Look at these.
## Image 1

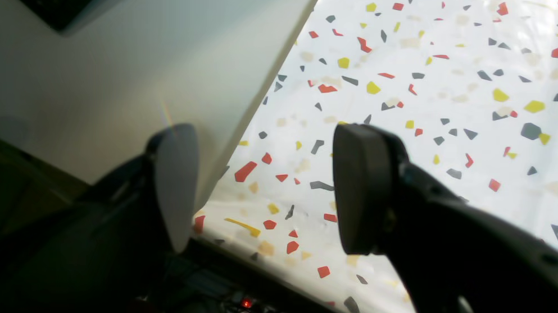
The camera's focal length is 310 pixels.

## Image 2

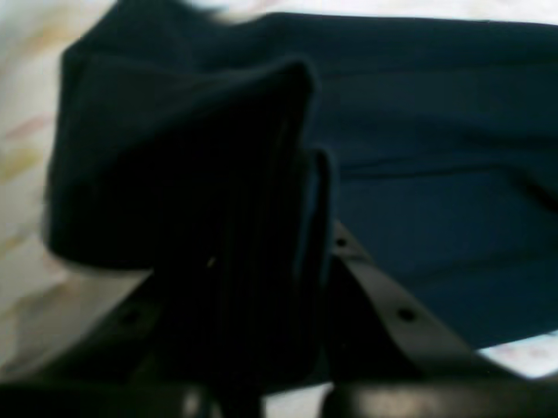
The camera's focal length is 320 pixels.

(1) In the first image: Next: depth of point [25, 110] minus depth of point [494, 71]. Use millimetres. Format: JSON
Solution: {"estimate_mm": 59}
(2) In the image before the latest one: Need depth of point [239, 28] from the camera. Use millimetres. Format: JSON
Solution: {"estimate_mm": 326}
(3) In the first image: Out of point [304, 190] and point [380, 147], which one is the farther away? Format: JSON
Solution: {"estimate": "point [304, 190]"}
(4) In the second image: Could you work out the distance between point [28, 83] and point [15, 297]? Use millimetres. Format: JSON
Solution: {"estimate_mm": 114}
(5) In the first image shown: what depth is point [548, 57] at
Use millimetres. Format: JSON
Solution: {"estimate_mm": 263}
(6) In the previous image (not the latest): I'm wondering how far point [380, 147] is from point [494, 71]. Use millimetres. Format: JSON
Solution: {"estimate_mm": 250}
